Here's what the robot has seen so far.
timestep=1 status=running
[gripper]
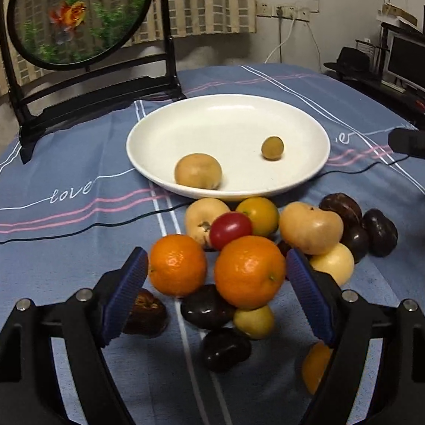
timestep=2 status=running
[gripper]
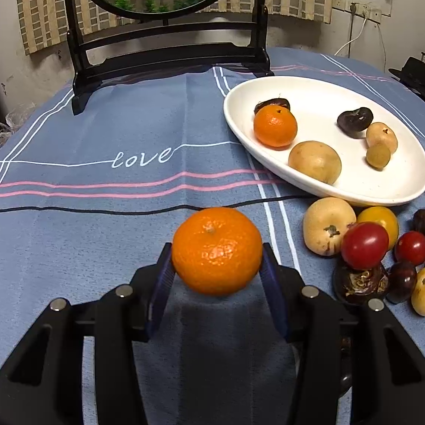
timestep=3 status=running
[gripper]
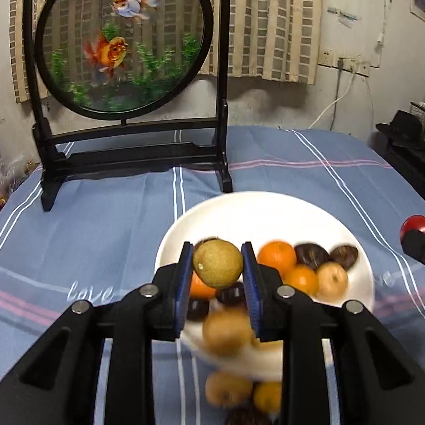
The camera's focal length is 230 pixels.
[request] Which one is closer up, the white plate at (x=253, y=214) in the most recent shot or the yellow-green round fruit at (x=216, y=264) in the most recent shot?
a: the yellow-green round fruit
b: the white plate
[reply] a: the yellow-green round fruit
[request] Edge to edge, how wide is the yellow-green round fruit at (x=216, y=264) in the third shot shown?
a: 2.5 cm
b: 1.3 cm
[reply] a: 2.5 cm
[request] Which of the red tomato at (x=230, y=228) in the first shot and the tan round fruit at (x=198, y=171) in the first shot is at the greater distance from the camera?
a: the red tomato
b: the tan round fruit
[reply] b: the tan round fruit
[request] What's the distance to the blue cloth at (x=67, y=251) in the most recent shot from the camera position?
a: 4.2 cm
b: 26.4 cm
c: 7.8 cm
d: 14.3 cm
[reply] b: 26.4 cm
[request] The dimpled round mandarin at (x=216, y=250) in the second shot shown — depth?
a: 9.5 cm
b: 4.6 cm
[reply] a: 9.5 cm
